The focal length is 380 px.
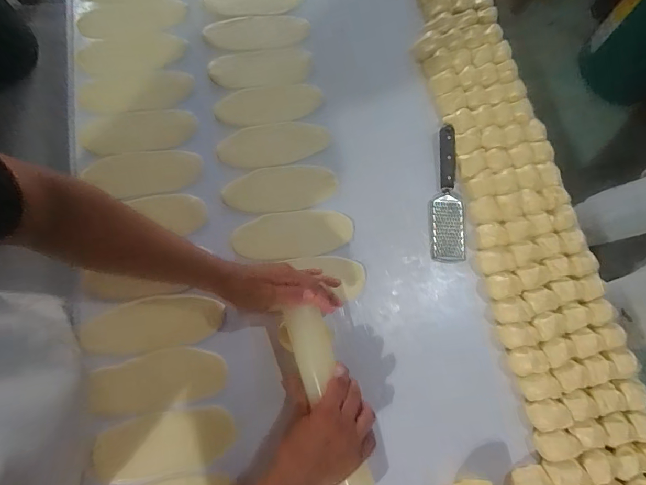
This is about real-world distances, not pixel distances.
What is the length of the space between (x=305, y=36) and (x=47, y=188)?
52.9cm

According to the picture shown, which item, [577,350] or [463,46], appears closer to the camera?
[577,350]

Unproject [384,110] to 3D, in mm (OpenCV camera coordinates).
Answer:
(108, -232, 665)

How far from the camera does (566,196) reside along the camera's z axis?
62.4 centimetres

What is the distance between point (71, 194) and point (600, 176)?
2061mm

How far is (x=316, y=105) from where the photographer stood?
67.3 centimetres

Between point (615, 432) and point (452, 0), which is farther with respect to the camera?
point (452, 0)

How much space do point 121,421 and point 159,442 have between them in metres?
0.06

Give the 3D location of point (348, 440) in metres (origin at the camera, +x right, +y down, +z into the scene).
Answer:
(0.030, 0.230, 0.442)

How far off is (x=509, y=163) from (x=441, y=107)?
150 millimetres

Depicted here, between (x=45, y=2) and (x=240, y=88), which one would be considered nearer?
(x=240, y=88)

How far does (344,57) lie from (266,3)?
19.7 cm

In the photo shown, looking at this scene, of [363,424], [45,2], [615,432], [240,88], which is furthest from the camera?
[45,2]

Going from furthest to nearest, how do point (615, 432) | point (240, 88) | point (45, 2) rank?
point (45, 2) > point (240, 88) > point (615, 432)

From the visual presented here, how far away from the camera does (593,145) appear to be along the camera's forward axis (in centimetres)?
158.2

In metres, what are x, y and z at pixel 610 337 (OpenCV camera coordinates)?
(0.422, 0.139, 0.556)

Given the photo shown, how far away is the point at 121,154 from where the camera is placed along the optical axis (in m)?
0.61

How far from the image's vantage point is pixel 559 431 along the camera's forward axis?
0.52 meters

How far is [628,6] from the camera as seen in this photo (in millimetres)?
1407

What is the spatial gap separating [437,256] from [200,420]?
42.1 centimetres

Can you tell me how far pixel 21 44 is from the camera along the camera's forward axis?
5.066ft

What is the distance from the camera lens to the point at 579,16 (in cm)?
183.0

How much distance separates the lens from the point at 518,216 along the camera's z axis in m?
0.61
